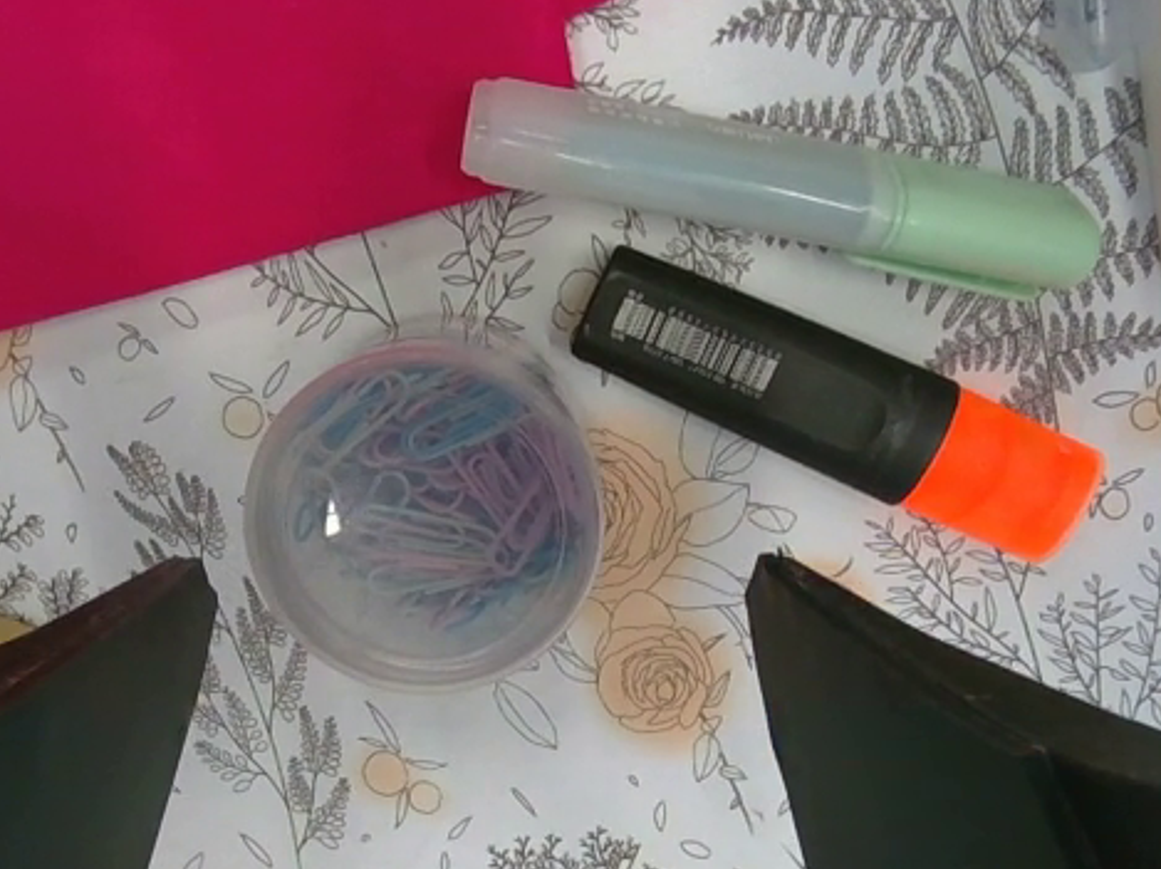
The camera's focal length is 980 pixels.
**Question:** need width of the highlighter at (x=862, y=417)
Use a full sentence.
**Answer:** The true width of the highlighter at (x=862, y=417) is 2.5 cm.

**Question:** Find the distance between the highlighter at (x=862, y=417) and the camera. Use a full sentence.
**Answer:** The camera depth at the highlighter at (x=862, y=417) is 18.8 cm.

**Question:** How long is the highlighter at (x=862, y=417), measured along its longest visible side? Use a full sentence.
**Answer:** The longest measurement of the highlighter at (x=862, y=417) is around 10.5 cm.

